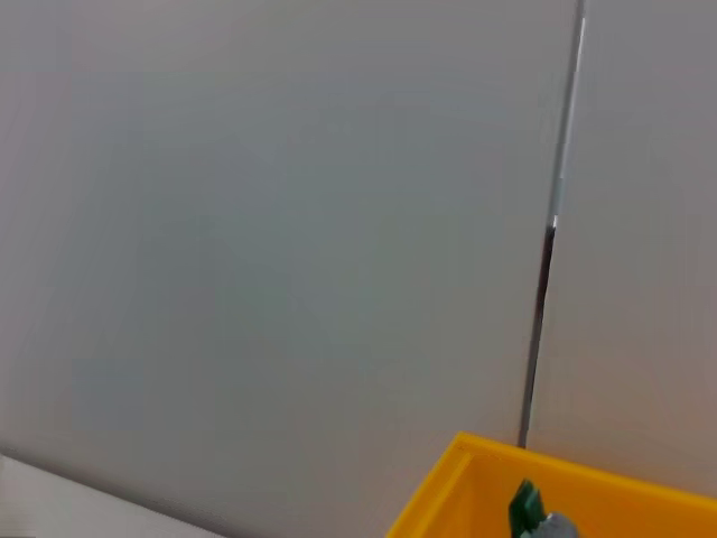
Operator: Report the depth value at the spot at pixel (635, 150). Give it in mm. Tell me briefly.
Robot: 299 millimeters or so.
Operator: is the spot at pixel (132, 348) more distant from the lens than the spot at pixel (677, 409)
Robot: yes
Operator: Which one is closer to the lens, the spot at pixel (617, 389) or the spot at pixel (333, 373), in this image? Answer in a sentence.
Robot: The nearer one is the spot at pixel (617, 389).
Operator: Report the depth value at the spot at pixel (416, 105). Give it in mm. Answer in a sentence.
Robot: That's 334 millimeters.
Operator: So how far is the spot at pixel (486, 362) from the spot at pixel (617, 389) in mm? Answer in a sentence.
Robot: I'd say 63 millimeters.
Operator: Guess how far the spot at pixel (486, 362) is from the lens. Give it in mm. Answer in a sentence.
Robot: It's roughly 350 millimeters from the lens.
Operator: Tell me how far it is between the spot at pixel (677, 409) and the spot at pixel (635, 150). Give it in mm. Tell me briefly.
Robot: Around 120 millimeters.
